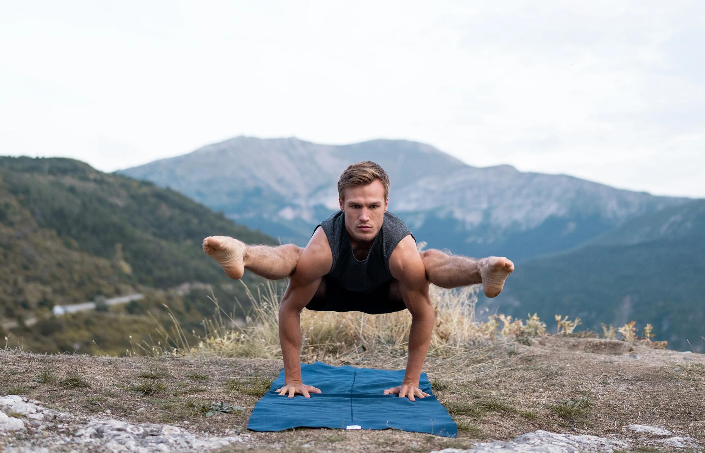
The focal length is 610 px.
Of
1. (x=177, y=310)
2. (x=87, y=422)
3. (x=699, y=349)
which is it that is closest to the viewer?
(x=87, y=422)

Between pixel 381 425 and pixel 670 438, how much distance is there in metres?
1.67

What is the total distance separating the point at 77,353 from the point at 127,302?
35.2 m

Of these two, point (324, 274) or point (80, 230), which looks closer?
point (324, 274)

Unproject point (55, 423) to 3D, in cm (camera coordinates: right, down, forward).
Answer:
(-147, 98, 304)

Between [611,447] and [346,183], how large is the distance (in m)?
2.11

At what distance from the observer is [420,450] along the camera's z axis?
295cm

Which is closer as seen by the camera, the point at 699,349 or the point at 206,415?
the point at 206,415

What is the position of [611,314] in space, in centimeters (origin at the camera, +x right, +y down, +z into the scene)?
(2195, 746, 5191)

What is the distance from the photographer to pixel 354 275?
3.99 m

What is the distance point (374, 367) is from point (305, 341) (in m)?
1.01

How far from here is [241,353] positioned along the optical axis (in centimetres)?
643

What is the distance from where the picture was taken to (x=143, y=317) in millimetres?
37125

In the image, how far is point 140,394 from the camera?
384 centimetres

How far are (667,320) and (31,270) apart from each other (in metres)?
41.5

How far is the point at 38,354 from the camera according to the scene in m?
4.89

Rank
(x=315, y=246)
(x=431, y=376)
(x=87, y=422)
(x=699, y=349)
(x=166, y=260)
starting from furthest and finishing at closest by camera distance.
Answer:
(x=166, y=260), (x=699, y=349), (x=431, y=376), (x=315, y=246), (x=87, y=422)

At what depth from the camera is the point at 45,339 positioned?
98.7ft

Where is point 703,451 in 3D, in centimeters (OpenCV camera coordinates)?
(181, 116, 316)

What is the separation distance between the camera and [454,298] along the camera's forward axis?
694 centimetres

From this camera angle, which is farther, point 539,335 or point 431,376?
point 539,335

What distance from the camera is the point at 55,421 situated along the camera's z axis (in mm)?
3057

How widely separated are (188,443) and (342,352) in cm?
346
